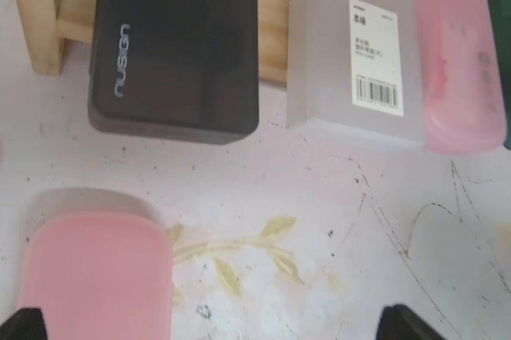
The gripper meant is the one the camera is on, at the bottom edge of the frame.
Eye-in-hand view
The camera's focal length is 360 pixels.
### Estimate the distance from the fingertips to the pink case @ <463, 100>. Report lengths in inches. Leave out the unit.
7.8

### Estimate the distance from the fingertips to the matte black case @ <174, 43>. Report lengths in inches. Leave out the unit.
3.8

